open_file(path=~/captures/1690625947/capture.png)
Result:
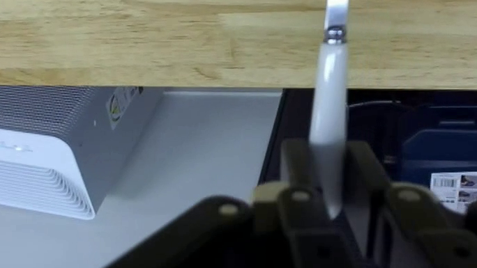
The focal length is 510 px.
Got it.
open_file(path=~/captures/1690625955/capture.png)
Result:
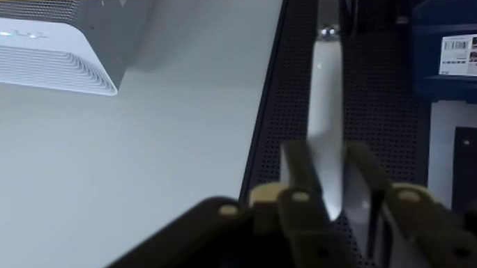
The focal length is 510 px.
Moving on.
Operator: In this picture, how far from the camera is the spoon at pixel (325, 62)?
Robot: 16.1 cm
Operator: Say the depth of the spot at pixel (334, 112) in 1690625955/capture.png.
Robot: 16.4 cm
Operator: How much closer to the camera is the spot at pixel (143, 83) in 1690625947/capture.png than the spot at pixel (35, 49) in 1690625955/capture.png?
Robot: 51.4 cm
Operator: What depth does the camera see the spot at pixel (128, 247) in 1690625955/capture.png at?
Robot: 97.2 cm
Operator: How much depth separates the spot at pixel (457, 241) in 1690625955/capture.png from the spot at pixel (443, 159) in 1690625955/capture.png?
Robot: 73.8 cm
